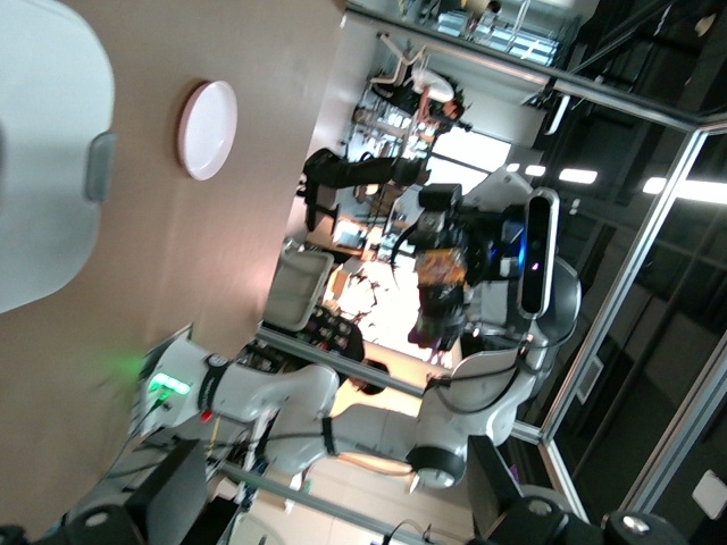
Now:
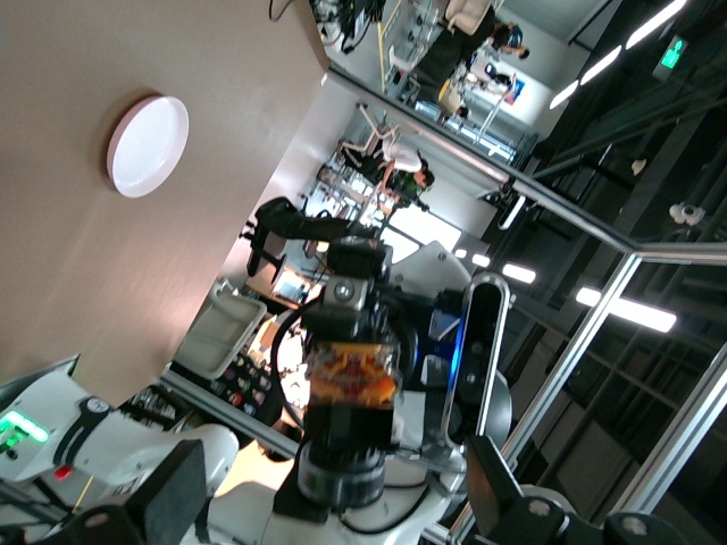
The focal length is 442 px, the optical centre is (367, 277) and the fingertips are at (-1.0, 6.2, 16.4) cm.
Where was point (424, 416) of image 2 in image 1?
[506, 300]
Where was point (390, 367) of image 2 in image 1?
[459, 260]
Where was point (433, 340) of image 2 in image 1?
[506, 243]
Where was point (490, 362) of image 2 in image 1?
[546, 253]
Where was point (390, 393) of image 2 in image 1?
[461, 280]
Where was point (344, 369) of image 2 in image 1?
[434, 264]
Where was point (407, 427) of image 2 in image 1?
[492, 307]
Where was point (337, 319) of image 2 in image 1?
[426, 238]
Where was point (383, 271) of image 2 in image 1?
[453, 203]
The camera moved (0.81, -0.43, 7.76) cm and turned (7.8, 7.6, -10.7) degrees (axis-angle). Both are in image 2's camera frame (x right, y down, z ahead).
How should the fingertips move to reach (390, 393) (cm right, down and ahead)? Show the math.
In image 1: (461, 280)
Lens distortion: small
Corrected for the turn = (461, 280) rotated by (-7.8, -7.6, 10.7) degrees = (394, 352)
Disparity in y = 352 - 393 = -41 px
Pixels from centre = 352 - 277 = 75 px
Depth = (focal length × move down - pixels from centre × move ahead) / disparity = (442 × (-0.43) - 75 × 7.76) / (-41) = (-190.06 - 582) / (-41) = -772.06 / (-41) = 18.8 cm
Right of the camera = (x - centre x) × depth / focal length = (390 - 367) × 18.8 / 442 = 1.0 cm
Down from the camera = (y - centre y) × depth / focal length = (393 - 277) × 18.8 / 442 = 4.9 cm
From the fingertips = (right, down, depth) - fingertips = (1.0, 4.9, 18.8) - (-1.0, 6.2, 16.4) = (2.0, -1.3, 2.4) cm
Between the fingers? no
